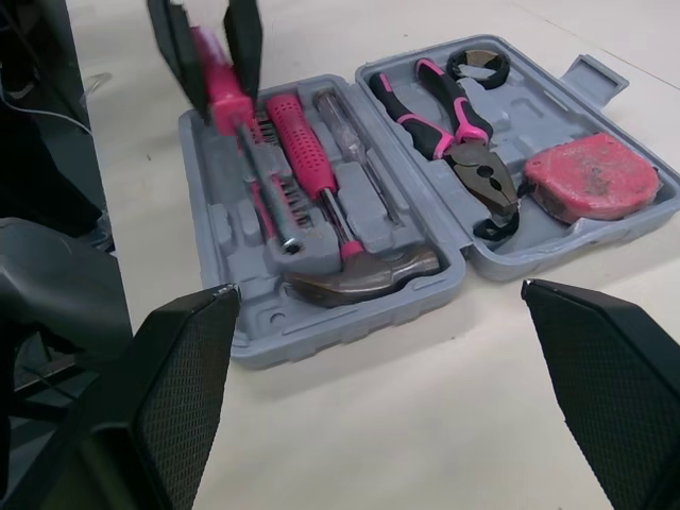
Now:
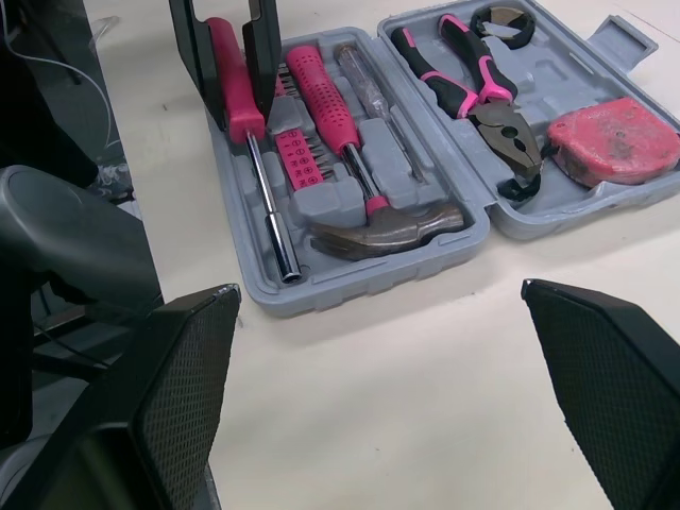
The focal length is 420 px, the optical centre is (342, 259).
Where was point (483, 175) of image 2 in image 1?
[459, 216]
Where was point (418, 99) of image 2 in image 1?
[394, 142]
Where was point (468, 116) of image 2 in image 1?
[443, 156]
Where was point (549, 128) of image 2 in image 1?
[526, 165]
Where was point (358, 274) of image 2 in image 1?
[330, 323]
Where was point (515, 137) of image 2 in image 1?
[491, 176]
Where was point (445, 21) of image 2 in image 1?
[421, 65]
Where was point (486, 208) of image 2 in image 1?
[462, 250]
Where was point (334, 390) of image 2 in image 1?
[305, 447]
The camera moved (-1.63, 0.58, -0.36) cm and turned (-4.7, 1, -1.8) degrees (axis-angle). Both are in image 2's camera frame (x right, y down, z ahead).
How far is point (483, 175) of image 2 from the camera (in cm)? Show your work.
In image 1: (459, 216)
Lens distortion: small
Without the rotation = (459, 216) rotated by (4.7, -1, 1.8) degrees = (454, 185)
Shift in x = 454 - 483 = -29 px
Pixels from centre = 454 - 342 = 112 px
Depth = (focal length * move right - pixels from centre * move ahead) / shift = (420 * (-1.63) - 112 * (-0.36)) / (-29) = (-684.6 - (-40.32)) / (-29) = -644.28 / (-29) = 22.2 cm
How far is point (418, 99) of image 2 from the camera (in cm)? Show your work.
In image 1: (394, 142)
Lens distortion: small
Without the rotation = (394, 142) rotated by (4.7, -1, 1.8) degrees = (392, 106)
Shift in x = 392 - 418 = -26 px
Pixels from centre = 392 - 342 = 50 px
Depth = (focal length * move right - pixels from centre * move ahead) / shift = (420 * (-1.63) - 50 * (-0.36)) / (-26) = (-684.6 - (-18)) / (-26) = -666.6 / (-26) = 25.6 cm
